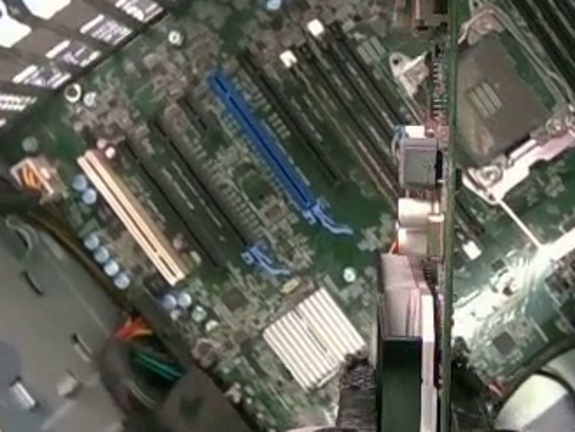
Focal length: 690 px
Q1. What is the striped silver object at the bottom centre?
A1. It is a finned metal heatsink.

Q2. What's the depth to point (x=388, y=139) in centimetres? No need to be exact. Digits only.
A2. 38

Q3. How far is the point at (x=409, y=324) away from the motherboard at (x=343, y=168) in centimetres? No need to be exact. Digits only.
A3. 25

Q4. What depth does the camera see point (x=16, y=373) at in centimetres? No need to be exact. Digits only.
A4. 30

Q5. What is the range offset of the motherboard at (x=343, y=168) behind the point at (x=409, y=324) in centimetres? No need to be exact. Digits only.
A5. 25

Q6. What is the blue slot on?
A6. The green circuit board

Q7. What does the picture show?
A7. The inside of a computer case, with a green circuit board that has several expansion slots, a silver heatsink and other components.

